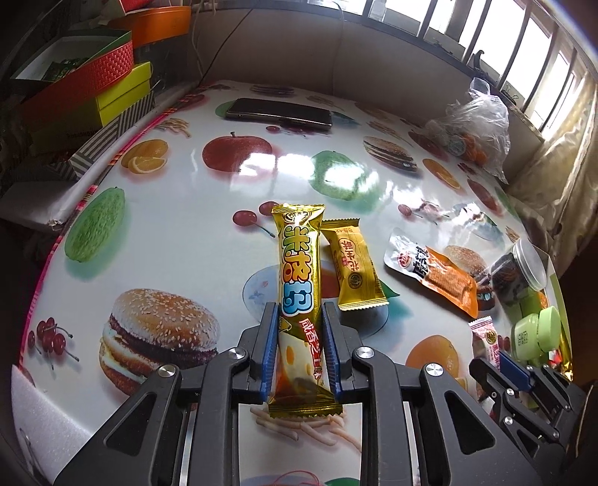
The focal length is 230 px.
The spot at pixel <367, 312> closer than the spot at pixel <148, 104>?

Yes

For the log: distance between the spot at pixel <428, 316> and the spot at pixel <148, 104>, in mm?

515

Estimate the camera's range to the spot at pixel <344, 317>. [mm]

158

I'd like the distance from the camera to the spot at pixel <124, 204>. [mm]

177

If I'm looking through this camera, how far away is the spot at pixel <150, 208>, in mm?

180

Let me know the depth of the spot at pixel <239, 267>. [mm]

167

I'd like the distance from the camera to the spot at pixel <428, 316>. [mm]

170

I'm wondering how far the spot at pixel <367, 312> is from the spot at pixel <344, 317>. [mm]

20

